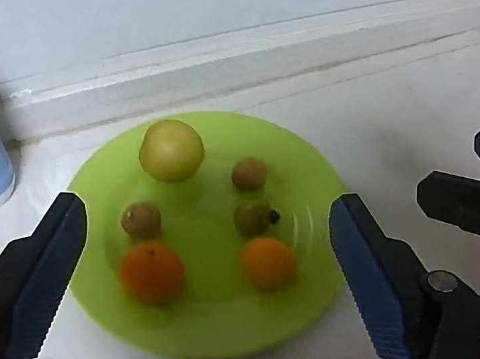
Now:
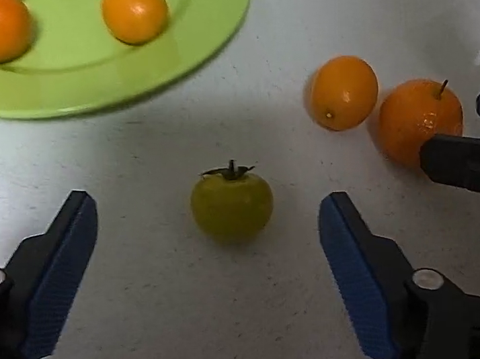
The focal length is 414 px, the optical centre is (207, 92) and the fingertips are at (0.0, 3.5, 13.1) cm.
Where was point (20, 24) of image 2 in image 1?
[173, 272]
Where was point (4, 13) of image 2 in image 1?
[160, 264]
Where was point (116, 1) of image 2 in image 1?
[252, 255]
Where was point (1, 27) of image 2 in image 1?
[159, 277]
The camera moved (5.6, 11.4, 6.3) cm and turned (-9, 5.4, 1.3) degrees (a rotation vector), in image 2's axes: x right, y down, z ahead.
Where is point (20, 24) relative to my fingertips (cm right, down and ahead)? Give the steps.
Match in image 1: (173, 272)
Lens distortion: too large to triangulate
Depth ≈ 19.5 cm
Right of the camera ≈ -9.6 cm
Down from the camera ≈ -3.5 cm
Offset = (right, down, depth) - fingertips = (-9.6, -3.5, 19.5) - (0.0, 3.5, 13.1) = (-9.6, -7.0, 6.4) cm
Between the fingers? no
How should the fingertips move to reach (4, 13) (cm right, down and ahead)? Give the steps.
Match in image 1: (160, 264)
Lens distortion: too large to triangulate
Depth ≈ 18.9 cm
Right of the camera ≈ -10.3 cm
Down from the camera ≈ -4.0 cm
Offset = (right, down, depth) - fingertips = (-10.3, -4.0, 18.9) - (0.0, 3.5, 13.1) = (-10.3, -7.5, 5.8) cm
Between the fingers? no
